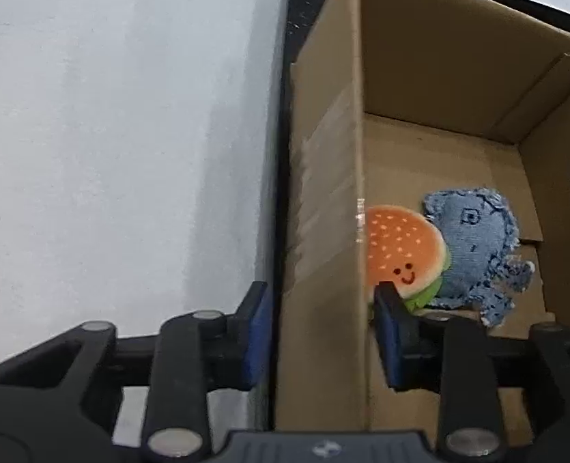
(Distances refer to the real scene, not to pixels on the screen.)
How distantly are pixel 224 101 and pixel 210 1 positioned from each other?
0.294 feet

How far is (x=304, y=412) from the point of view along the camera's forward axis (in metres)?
0.151

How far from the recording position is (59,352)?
92 mm

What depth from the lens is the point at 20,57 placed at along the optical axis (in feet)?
0.891

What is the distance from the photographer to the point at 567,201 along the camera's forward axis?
24.8 cm

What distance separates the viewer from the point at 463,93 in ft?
0.844

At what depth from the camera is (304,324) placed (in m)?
0.162

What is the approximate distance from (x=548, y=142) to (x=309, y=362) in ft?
0.670

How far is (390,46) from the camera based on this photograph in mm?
231

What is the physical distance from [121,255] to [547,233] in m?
0.227

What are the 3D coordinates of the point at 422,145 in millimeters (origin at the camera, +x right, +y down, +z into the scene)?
(77, -48, 276)

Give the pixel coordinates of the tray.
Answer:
(293, 59)

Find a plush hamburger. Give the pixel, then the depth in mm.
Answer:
(402, 254), 212 mm

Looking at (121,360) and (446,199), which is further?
(446,199)

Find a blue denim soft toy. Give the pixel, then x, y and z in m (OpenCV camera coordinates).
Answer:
(474, 247), at (0.090, 0.009, 0.233)

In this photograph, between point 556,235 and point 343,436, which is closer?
point 343,436

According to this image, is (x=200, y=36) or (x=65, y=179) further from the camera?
(x=200, y=36)

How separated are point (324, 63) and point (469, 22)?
0.275 ft

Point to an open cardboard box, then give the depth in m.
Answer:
(330, 141), 0.165 m

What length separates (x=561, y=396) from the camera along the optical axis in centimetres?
6.9

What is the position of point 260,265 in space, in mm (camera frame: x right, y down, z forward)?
(-12, 16, 246)
